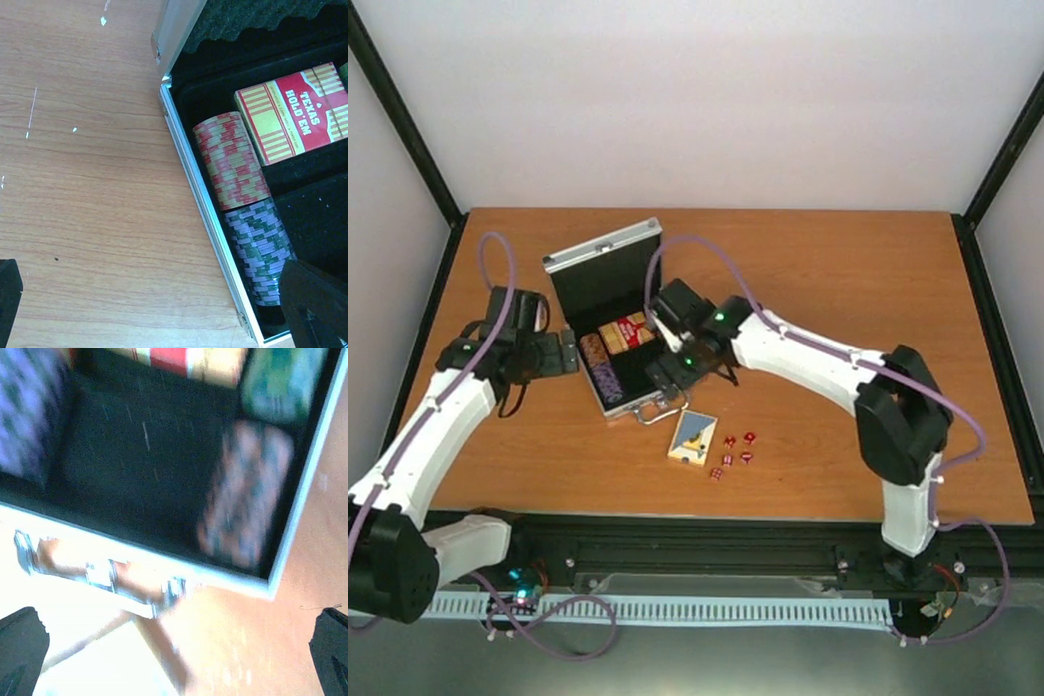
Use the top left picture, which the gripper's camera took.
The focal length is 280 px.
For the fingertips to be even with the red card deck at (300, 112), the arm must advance 16 cm.
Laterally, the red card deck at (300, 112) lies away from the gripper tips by 12 cm right.
